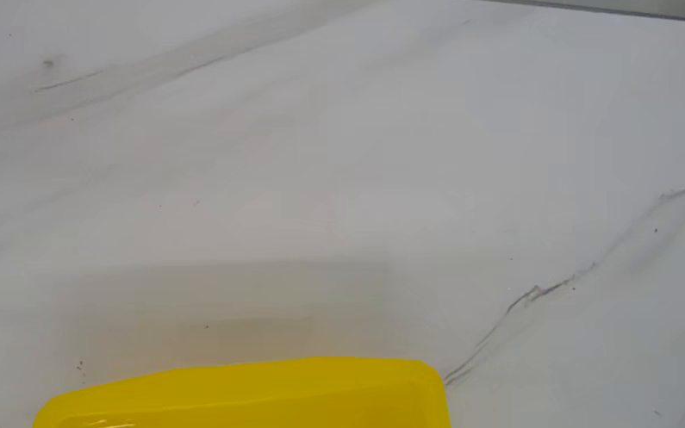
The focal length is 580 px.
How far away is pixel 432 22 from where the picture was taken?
0.45 m

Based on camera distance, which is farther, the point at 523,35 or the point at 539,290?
the point at 523,35

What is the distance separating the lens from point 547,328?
39.0 cm

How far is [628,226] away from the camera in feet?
1.44

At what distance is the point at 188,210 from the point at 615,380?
290 mm

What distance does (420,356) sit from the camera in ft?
1.17

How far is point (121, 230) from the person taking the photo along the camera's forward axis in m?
0.32

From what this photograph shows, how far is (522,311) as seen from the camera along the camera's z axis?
389 mm

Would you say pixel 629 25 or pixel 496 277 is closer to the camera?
pixel 496 277

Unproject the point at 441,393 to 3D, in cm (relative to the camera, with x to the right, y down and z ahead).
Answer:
(4.4, 7.8, 27.1)

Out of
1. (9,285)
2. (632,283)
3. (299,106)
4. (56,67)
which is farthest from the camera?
(632,283)

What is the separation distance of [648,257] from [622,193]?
4.6 centimetres

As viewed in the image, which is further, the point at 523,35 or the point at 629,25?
the point at 629,25

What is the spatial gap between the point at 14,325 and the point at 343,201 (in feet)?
0.67

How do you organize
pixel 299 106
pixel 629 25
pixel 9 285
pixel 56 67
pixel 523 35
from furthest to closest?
pixel 629 25 → pixel 523 35 → pixel 299 106 → pixel 56 67 → pixel 9 285

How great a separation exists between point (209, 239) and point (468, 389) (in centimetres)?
17.7

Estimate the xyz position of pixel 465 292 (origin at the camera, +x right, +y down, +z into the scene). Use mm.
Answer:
(75, 48, 380)

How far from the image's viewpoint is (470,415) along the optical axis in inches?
13.87

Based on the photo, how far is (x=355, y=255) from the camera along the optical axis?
364 mm

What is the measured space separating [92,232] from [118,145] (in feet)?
0.18

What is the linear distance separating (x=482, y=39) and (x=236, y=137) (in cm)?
20.7

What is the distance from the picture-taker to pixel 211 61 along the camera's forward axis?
38.0 centimetres

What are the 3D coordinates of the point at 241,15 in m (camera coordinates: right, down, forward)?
(-0.072, -0.125, 0.399)
